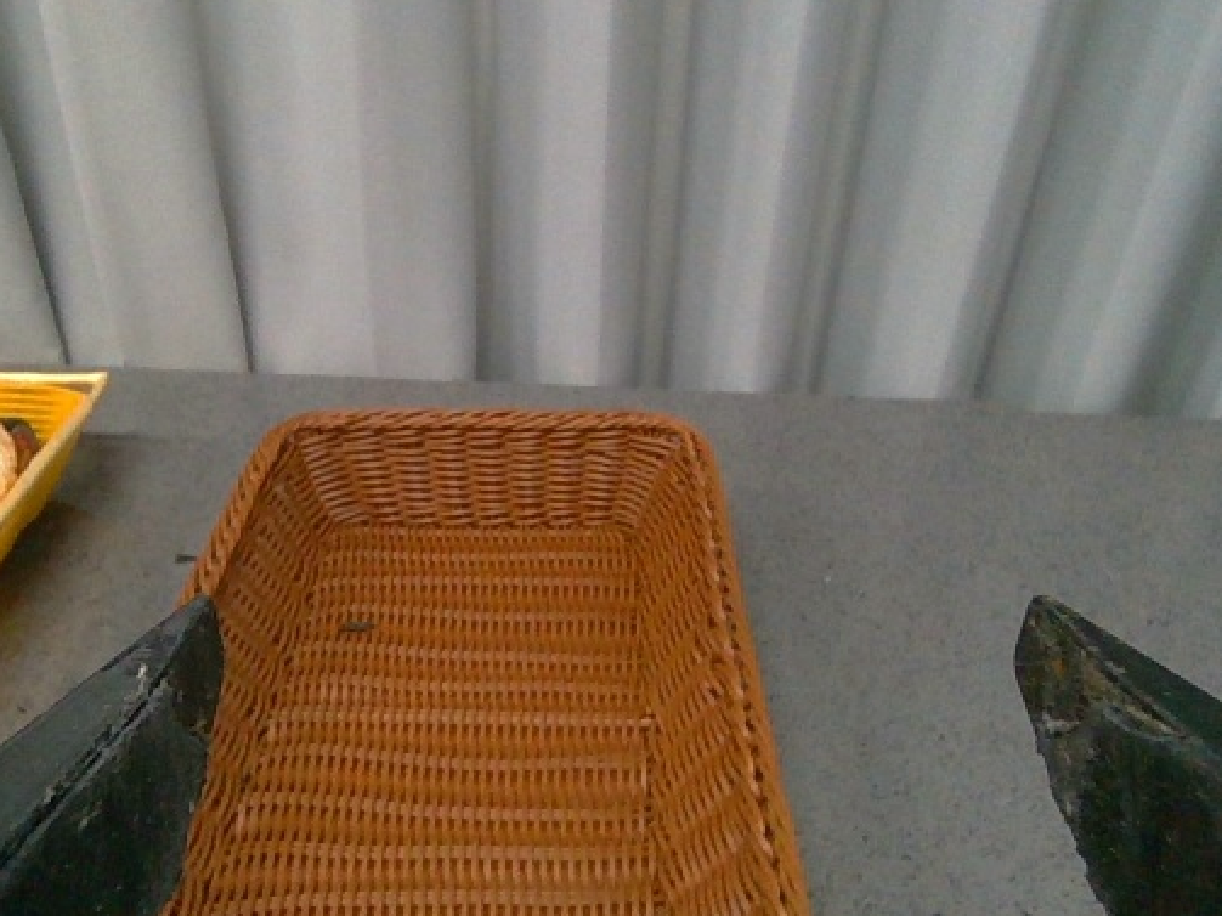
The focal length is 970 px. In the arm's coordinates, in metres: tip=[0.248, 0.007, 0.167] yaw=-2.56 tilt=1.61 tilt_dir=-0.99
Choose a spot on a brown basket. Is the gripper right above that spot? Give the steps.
Brown basket: at (696, 543)
Spot straight below the gripper: below the picture
Offset right in the picture ≈ 0.070 m
Offset up in the picture ≈ 0.300 m
Picture right, in the arm's axes = (cos(yaw), sin(yaw)) = (cos(-2.56), sin(-2.56)) = (-0.836, -0.549)
Picture up, in the arm's axes = (-sin(yaw), cos(yaw)) = (0.549, -0.836)
Move = offset right · picture right + offset up · picture up = 0.070 · (-0.836, -0.549) + 0.300 · (0.549, -0.836) = (0.106, -0.289) m
Target = tip + move = (0.248, 0.007) + (0.106, -0.289) = (0.354, -0.282) m
Distance to move = √(0.106² + (-0.289)²) = 0.308 m
Lined up (within 0.02 m)? 0.308 ≥ 0.02, so no
